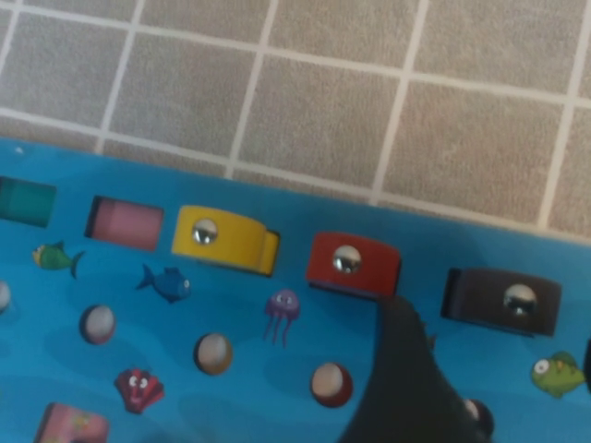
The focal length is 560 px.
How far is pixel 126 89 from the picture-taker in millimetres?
193

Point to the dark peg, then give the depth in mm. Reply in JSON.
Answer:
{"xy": [500, 300], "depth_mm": 136}

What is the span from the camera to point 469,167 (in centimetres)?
16.7

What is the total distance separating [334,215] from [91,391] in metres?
0.092

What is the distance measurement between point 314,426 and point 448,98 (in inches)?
4.15

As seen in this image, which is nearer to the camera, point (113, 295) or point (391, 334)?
point (391, 334)

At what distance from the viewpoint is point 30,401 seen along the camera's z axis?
17.7cm

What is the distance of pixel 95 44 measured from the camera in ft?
0.652

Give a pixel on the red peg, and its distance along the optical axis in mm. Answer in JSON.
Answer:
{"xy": [353, 264], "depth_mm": 136}

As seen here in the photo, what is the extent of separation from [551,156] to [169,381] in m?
0.131

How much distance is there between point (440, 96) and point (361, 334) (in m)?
0.077

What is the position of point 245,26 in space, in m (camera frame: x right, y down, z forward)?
(-0.014, -0.068, 0.188)

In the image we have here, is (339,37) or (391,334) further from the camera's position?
(339,37)

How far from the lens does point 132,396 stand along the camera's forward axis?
0.559 feet

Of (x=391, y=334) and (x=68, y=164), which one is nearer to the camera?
(x=391, y=334)

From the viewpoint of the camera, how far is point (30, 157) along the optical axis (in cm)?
19.0

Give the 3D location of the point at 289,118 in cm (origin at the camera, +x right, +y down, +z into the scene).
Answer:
(0.0, -3.6, 18.0)

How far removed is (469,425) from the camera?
0.219 ft

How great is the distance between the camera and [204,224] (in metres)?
0.138
